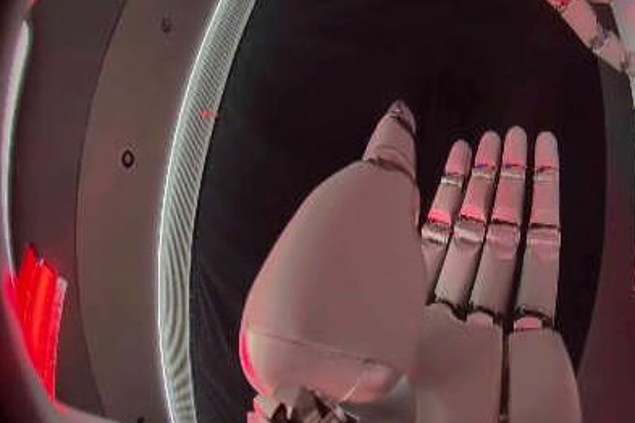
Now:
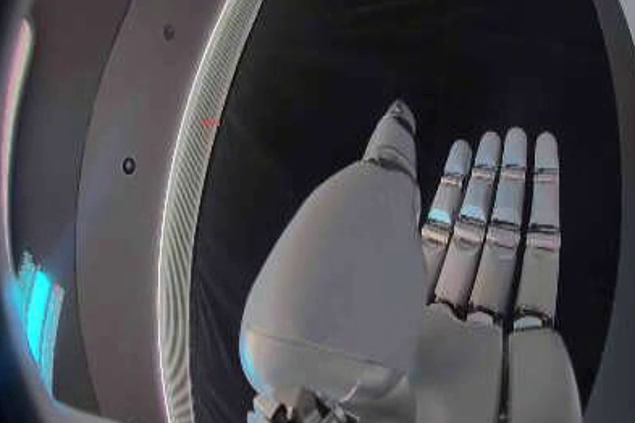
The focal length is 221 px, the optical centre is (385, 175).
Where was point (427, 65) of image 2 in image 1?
[423, 56]
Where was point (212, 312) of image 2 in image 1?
[212, 301]
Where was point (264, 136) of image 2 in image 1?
[262, 126]
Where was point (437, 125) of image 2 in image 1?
[432, 114]
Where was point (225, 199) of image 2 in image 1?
[224, 188]
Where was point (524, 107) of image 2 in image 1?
[520, 104]
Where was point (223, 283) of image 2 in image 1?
[223, 271]
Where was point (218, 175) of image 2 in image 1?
[217, 165]
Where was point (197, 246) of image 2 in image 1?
[197, 235]
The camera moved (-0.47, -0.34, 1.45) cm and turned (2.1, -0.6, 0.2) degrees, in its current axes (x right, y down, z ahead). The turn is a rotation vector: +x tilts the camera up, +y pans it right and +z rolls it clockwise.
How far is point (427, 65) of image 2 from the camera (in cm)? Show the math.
Same point in image 1: (423, 56)
Lens distortion: too large to triangulate
Depth by eye ≈ 67.5 cm
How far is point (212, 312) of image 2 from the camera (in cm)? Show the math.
Same point in image 1: (212, 301)
Lens distortion: too large to triangulate
Depth by eye ≈ 71.1 cm
